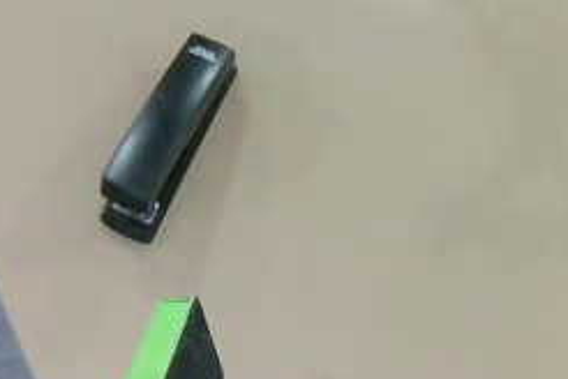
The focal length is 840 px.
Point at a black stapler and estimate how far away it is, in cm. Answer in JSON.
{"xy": [151, 162], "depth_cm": 42.2}
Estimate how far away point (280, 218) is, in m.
0.479
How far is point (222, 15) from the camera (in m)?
0.525
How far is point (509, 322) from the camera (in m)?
0.475
